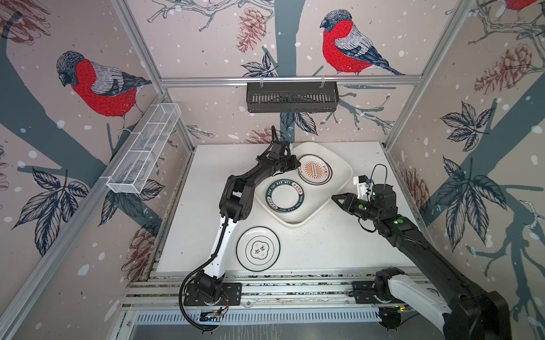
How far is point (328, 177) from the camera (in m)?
1.07
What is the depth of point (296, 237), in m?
0.89
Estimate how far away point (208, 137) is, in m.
1.23
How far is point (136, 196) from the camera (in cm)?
82.7
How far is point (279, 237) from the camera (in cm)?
89.0
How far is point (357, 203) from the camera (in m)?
0.71
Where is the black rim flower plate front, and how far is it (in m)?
(258, 249), 0.849 m
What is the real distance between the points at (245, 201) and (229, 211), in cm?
6.6
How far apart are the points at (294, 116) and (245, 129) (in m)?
0.29
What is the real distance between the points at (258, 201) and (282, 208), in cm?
11.8
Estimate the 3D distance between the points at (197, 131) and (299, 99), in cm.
60.9
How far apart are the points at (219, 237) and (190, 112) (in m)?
0.72
